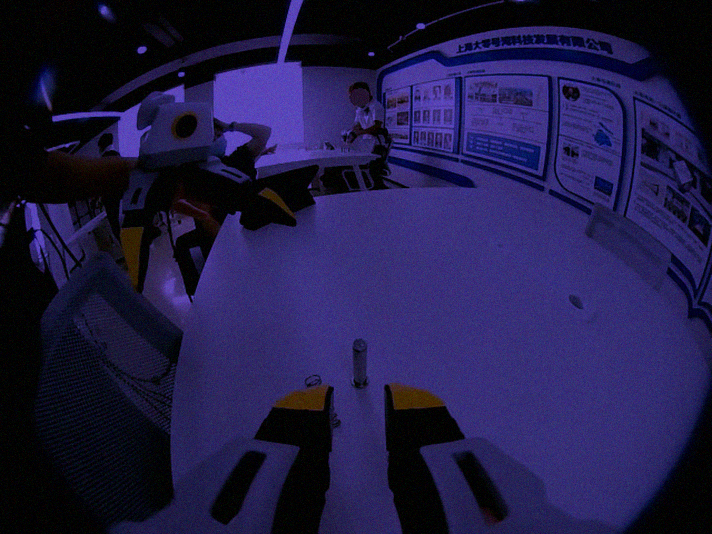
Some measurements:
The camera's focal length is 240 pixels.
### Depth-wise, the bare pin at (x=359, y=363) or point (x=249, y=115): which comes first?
Should be the bare pin at (x=359, y=363).

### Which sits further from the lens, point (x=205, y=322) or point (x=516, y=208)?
It would be point (x=516, y=208).

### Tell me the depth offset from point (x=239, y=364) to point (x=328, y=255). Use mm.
192 mm more distance.

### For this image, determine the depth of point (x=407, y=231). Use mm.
About 489 mm.

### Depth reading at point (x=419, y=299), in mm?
I'd estimate 307 mm.

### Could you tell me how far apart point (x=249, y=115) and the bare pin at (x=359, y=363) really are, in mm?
I'd say 4680 mm.

